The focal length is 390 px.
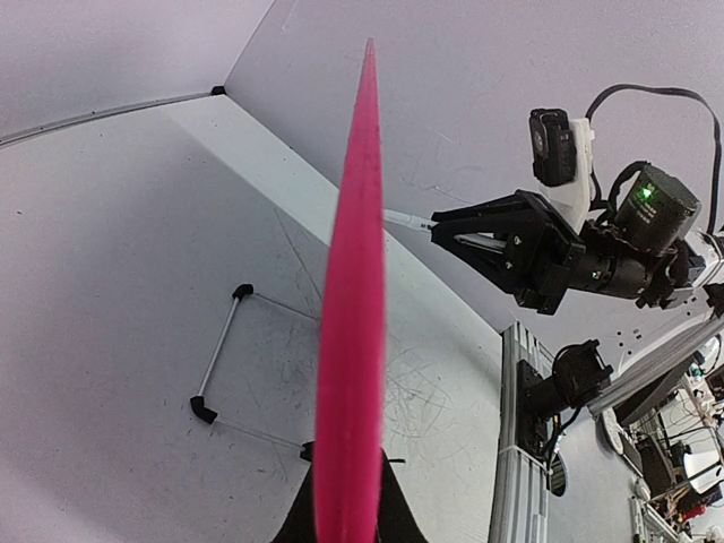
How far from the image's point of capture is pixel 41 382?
208 mm

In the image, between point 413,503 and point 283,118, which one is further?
point 283,118

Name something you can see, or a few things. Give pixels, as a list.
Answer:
- pink strip (353, 341)

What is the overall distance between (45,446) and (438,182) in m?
0.638

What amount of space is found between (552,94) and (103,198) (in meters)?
0.641

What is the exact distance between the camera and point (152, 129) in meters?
0.465

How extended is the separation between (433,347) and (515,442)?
186mm

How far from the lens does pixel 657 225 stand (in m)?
0.228

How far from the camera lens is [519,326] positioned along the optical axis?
0.707 metres

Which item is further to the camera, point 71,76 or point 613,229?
point 71,76

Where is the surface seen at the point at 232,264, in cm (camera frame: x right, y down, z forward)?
(-13.1, 0.0, 40.7)

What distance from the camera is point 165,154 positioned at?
1.481 ft

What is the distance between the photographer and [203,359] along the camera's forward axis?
31.3 cm

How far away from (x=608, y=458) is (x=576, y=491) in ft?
0.779

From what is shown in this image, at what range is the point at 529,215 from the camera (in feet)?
0.867

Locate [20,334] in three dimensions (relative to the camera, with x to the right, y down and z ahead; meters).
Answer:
(-0.253, 0.053, 0.215)

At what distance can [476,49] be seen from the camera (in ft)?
1.735

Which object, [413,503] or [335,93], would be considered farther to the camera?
[335,93]
